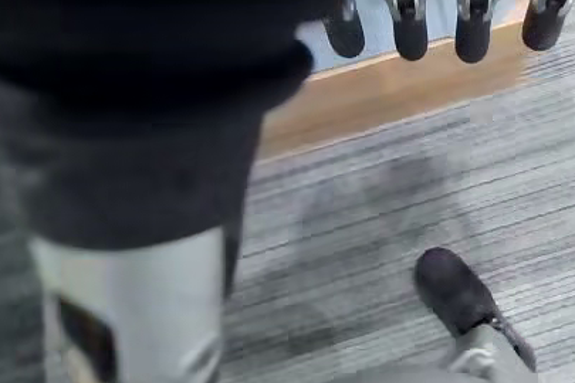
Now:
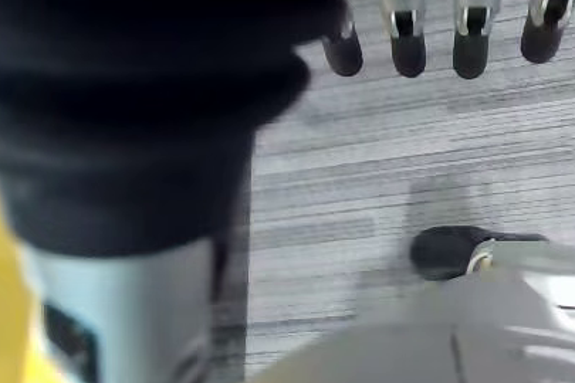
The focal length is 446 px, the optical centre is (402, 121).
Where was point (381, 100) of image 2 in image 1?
hidden
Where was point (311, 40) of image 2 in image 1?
on the gripper
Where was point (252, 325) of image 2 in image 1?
out of view
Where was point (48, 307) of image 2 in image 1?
on the gripper
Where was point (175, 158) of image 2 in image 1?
on the gripper
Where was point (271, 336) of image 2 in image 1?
out of view
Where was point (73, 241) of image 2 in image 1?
on the gripper
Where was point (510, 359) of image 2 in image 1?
out of view
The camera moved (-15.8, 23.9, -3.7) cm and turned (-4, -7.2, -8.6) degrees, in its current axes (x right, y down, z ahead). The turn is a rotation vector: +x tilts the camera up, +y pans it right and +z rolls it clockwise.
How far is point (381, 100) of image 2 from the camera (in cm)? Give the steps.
Match in image 1: hidden, so can't triangulate
Estimated depth ≈ 61.2 cm
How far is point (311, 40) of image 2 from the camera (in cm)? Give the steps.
Match in image 1: it moves with the camera, so can't triangulate
Estimated depth ≈ 6.4 cm
